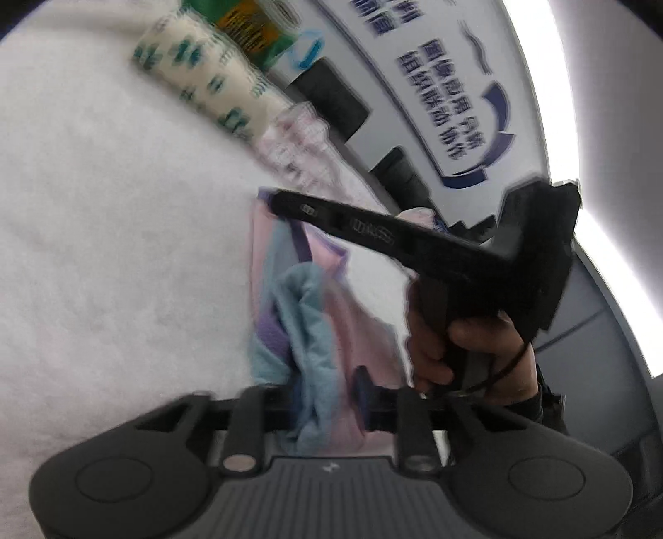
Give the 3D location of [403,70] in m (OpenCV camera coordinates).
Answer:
(0.611, -1.969, 2.053)

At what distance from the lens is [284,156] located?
1.060 ft

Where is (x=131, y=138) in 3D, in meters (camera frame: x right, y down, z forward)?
(-0.126, -0.102, 0.143)

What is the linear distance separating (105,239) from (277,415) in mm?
106

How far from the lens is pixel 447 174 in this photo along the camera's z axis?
119.88 inches

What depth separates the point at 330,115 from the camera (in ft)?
4.792

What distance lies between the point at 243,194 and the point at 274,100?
11.6 cm

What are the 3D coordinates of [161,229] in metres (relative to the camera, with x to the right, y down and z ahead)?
(-0.089, -0.037, 0.141)

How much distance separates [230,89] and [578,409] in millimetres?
4428

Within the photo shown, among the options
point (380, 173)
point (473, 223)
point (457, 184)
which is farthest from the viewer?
point (473, 223)

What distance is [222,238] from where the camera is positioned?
0.183 meters

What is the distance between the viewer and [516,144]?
2760 millimetres

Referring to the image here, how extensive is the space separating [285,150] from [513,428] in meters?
0.356

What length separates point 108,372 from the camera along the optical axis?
87mm

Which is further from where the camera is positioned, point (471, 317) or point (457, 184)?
point (457, 184)

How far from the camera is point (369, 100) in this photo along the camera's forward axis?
2.282m

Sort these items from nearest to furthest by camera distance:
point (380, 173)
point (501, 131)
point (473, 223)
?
point (380, 173)
point (501, 131)
point (473, 223)

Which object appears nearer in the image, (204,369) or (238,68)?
(204,369)

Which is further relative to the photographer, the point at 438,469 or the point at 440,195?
the point at 440,195

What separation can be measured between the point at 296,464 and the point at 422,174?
3419 mm

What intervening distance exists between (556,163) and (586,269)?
1.578 m

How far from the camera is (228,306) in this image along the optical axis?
160 mm

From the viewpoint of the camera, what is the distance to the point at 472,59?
6.374ft
